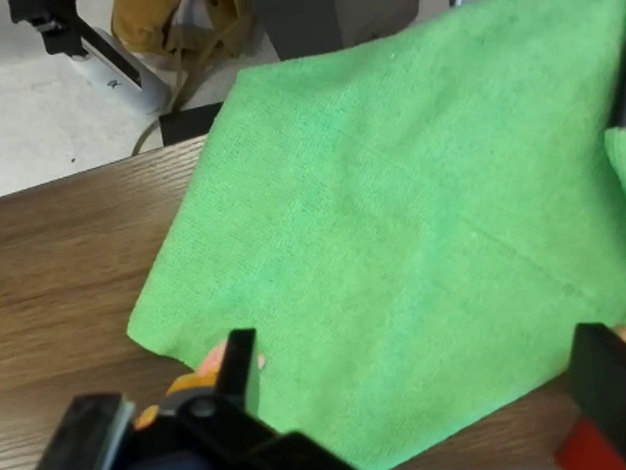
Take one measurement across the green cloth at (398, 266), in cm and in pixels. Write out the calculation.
Physical size ≈ 22.1 cm
Edges: (398, 33), (398, 464)
Size in pixels = 464 - 33 = 431 px
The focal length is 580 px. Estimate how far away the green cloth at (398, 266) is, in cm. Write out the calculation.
Depth = focal length · physical size / size in pixels = 580 · 22.1 / 431 = 29.7 cm
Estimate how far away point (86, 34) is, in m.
0.399
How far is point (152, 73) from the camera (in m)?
0.947
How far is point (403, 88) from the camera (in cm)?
29.3
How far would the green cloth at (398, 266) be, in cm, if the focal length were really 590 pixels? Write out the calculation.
Depth = focal length · physical size / size in pixels = 590 · 22.1 / 431 = 30.3 cm
